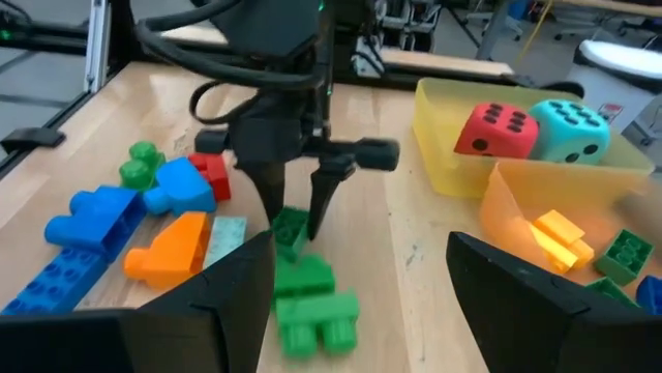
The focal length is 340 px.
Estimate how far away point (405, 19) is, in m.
1.962
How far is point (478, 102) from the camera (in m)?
0.507
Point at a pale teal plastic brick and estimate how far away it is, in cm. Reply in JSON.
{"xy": [229, 228], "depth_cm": 32.7}
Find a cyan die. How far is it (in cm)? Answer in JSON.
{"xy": [573, 134], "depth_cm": 39.9}
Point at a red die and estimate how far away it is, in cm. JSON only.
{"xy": [500, 131], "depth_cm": 38.0}
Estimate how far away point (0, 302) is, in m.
0.264
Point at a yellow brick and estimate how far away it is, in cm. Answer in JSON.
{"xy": [557, 227], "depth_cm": 34.2}
